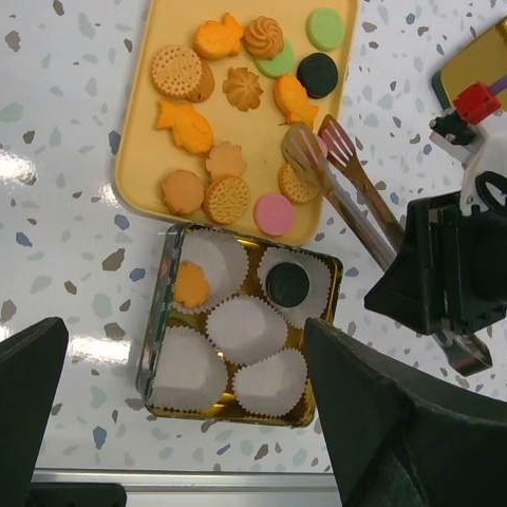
Prompt: If the black cookie seen at (x=318, y=71) were shoved straight away from the orange cookie seen at (x=228, y=194), which way would it slide in the camera's view, right or left?
Response: right

Prompt: Which is nearer to bumping into the bottom border of the picture: the black cookie seen at (x=318, y=71) or the pink cookie seen at (x=274, y=210)?
Response: the pink cookie

Prompt: Which way does the black cookie seen at (x=318, y=71) slide in the picture if it's pulled away from the orange cookie seen at (x=228, y=194), right or left?
Response: right

Prompt: If detections are sorted by top-left-origin y in descending order, which comes first, the pink cookie seen at (x=274, y=210) or the black cookie seen at (x=318, y=71)?
Response: the pink cookie

